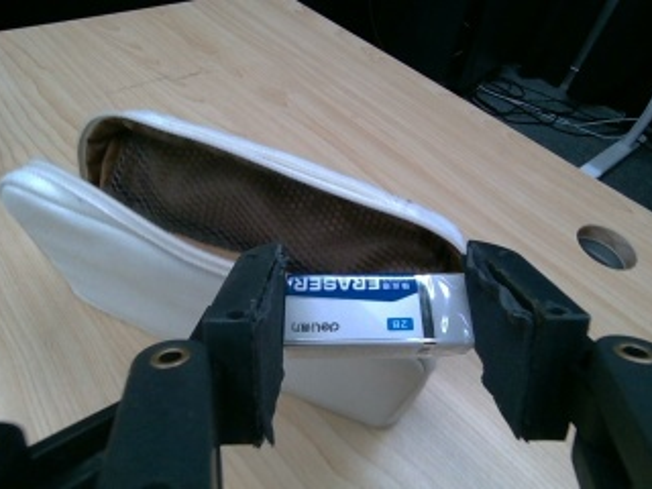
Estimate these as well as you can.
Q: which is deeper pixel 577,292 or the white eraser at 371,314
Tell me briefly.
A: Pixel 577,292.
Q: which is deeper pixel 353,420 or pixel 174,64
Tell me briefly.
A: Pixel 174,64.
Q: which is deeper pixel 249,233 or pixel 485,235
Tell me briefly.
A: Pixel 485,235.
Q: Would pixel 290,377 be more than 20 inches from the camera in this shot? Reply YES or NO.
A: NO
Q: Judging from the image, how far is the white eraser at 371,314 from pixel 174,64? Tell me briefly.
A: approx 17.7 inches
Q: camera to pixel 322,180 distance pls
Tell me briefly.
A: Approximately 8.2 inches.
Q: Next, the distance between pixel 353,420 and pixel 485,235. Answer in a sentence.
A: I get 7.4 inches.
